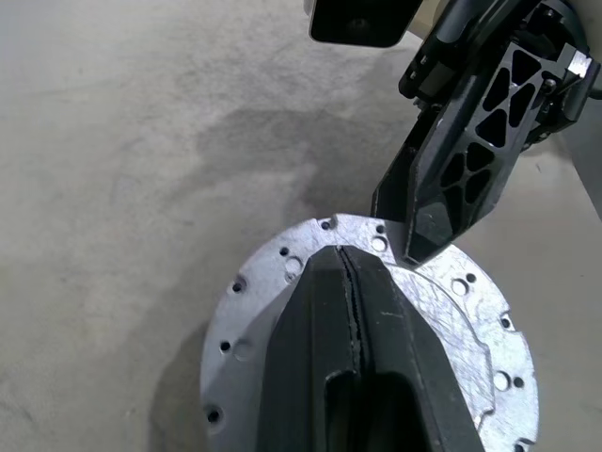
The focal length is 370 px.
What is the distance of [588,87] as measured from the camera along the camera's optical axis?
4.47 inches

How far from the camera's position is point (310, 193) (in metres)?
0.167

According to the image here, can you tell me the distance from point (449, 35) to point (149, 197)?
0.130 m

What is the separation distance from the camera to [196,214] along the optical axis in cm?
15.4

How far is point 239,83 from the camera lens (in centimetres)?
20.5

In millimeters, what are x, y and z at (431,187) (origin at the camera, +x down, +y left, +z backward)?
(-13, -41, -117)

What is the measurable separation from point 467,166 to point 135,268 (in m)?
0.121

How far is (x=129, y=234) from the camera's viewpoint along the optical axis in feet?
0.475

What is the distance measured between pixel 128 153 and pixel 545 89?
6.55 inches

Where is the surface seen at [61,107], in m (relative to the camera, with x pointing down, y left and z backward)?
(-0.061, 0.121, -0.183)

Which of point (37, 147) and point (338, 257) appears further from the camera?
point (37, 147)

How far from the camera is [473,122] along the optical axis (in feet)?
0.373

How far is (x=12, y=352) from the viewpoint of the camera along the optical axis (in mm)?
116

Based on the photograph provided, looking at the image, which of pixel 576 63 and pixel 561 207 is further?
pixel 561 207

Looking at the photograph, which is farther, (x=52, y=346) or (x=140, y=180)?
(x=140, y=180)

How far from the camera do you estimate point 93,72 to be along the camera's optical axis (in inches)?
7.93

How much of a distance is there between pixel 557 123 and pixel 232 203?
123 mm
